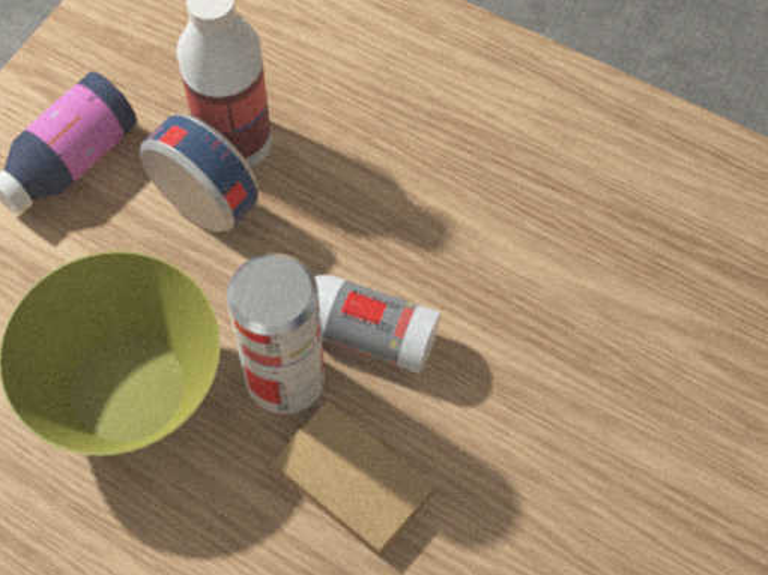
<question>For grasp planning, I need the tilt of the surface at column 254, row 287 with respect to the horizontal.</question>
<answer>0 deg</answer>
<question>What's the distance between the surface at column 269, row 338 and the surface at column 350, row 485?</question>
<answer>5.1 inches</answer>
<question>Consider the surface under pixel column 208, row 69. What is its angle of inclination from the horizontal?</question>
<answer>64 deg</answer>
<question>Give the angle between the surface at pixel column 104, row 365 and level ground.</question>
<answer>0 deg</answer>
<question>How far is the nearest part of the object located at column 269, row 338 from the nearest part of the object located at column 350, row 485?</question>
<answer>0.3 inches</answer>
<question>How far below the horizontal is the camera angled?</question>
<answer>63 deg</answer>
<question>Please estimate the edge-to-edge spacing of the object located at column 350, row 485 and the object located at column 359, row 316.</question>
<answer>1.5 inches</answer>
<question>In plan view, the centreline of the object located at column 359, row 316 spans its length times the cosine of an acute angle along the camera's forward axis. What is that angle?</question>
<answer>71 deg</answer>
